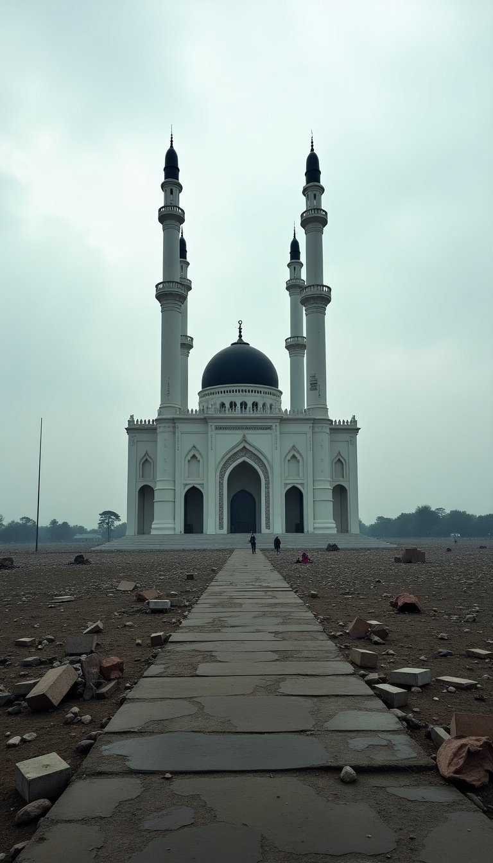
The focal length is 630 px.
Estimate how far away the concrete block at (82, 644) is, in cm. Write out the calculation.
Edge pixels: (64, 645), (95, 644)
Physical size ≈ 26.6 cm
Apparent size = √((95 − 64)² + (645 − 644)²) = 31 px
Depth = focal length × physical size / apparent size = 630 × 26.6 / 31 = 540.6 cm
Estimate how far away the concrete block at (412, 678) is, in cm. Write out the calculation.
Edge pixels: (389, 676), (431, 679)
Physical size ≈ 28.1 cm
Apparent size = √((431 − 389)² + (679 − 676)²) = 42 px
Depth = focal length × physical size / apparent size = 630 × 28.1 / 42 = 421.5 cm
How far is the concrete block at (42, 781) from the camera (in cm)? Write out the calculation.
Edge pixels: (14, 776), (71, 776)
Physical size ≈ 23.2 cm
Apparent size = 71 − 14 = 57 px
Depth = focal length × physical size / apparent size = 630 × 23.2 / 57 = 256.4 cm
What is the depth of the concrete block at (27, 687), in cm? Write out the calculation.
Edge pixels: (12, 687), (40, 679)
Physical size ≈ 19.2 cm
Apparent size = √((40 − 12)² + (687 − 679)²) = 29 px
Depth = focal length × physical size / apparent size = 630 × 19.2 / 29 = 417.1 cm
